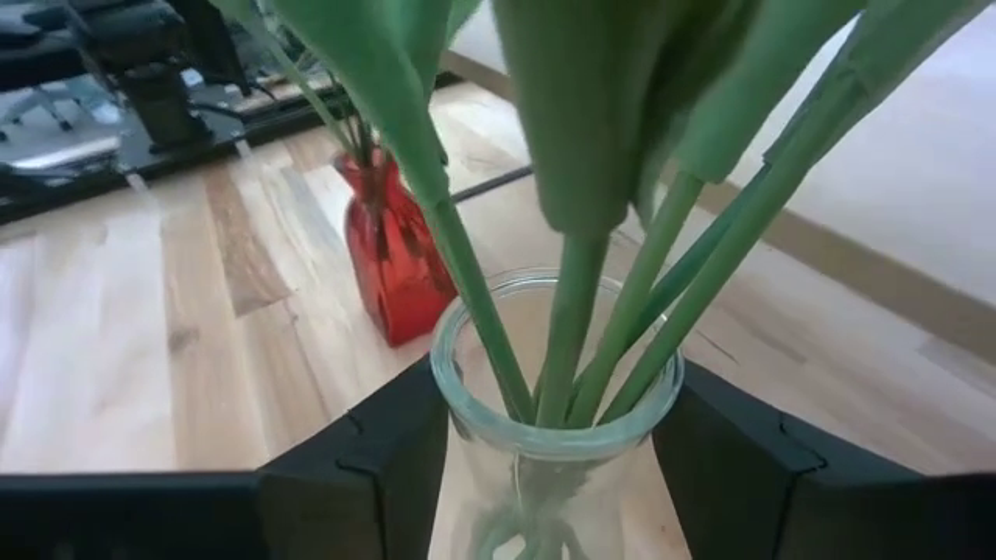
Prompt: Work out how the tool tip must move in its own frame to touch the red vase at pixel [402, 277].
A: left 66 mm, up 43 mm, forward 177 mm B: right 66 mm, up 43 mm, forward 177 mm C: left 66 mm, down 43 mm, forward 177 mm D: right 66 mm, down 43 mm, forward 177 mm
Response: C

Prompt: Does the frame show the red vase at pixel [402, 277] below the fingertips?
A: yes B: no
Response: B

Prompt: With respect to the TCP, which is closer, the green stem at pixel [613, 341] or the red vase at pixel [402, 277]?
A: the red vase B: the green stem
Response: B

